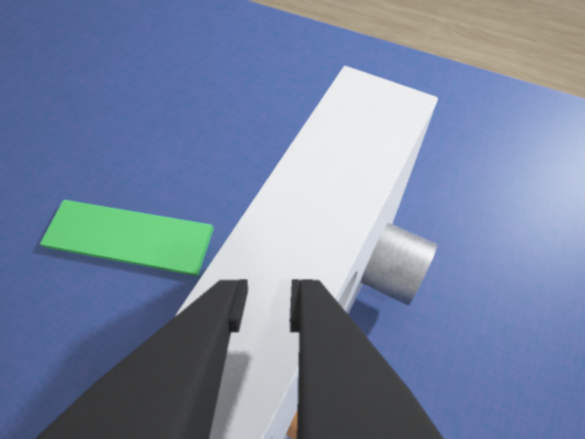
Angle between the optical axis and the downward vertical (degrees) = 28 deg
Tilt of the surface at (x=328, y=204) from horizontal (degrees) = 0 deg
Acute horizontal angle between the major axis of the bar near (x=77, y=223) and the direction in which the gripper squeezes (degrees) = 11 deg
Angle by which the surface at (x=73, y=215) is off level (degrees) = 0 deg
